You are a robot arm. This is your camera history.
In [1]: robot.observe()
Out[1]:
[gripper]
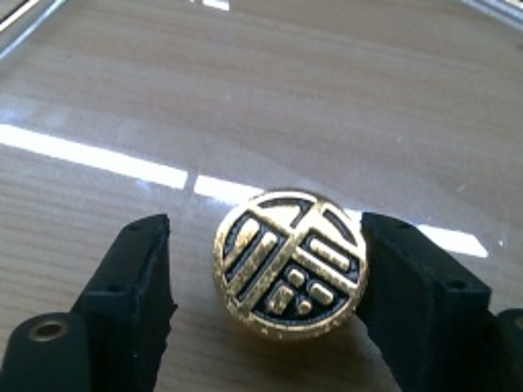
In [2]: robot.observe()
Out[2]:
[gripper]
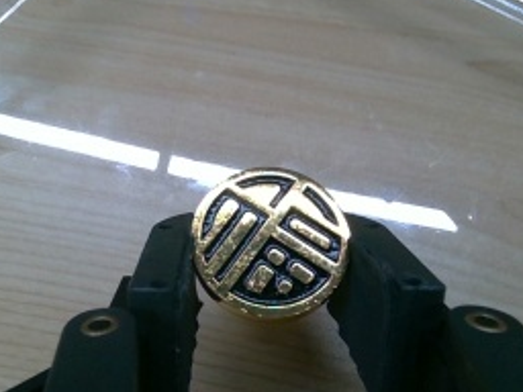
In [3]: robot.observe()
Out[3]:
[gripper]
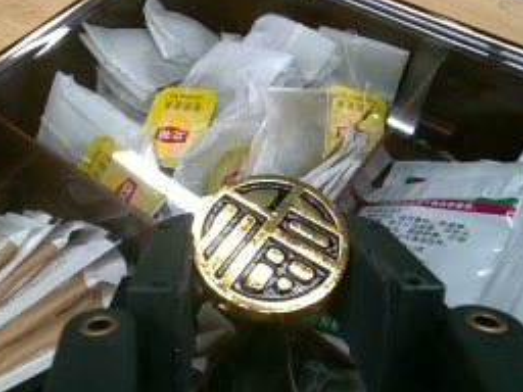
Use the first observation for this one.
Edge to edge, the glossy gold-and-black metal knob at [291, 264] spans three centimetres.
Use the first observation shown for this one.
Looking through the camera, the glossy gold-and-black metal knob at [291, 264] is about eight centimetres away.
